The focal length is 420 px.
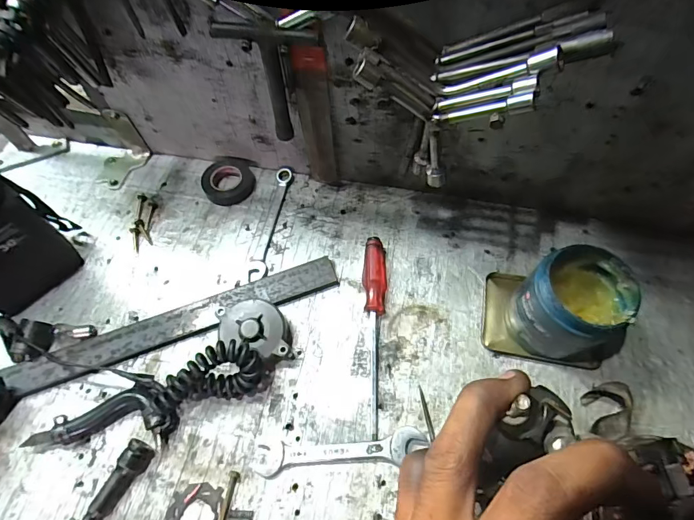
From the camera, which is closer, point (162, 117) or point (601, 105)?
point (601, 105)

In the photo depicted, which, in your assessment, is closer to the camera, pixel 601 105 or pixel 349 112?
pixel 601 105

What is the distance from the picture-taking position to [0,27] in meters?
0.348

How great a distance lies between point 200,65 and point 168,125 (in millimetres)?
135

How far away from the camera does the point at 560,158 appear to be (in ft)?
1.554

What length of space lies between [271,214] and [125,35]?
25.3 cm

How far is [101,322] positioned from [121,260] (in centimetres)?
8.5

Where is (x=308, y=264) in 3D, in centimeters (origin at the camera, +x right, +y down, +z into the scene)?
(-4.8, 0.5, 52.1)

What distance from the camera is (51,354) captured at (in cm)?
46.8

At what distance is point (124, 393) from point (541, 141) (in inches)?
20.64

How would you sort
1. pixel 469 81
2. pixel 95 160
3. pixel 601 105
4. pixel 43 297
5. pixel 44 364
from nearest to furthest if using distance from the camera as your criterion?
pixel 469 81, pixel 601 105, pixel 44 364, pixel 43 297, pixel 95 160

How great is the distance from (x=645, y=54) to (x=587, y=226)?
0.777 ft

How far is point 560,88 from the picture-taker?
1.309 feet

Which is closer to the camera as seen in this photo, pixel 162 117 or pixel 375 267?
pixel 375 267

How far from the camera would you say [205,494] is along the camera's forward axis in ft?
1.340

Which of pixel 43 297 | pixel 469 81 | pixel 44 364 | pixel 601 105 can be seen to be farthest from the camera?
pixel 43 297

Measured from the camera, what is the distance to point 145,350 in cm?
47.8

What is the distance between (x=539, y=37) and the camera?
32.3 cm

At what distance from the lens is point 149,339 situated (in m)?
0.482

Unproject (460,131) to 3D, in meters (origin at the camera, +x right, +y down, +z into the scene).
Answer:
(0.126, -0.143, 0.468)

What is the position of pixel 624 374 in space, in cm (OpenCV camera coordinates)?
(29.4, 12.2, 44.7)

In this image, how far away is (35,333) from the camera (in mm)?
477

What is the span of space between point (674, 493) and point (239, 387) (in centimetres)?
36.8
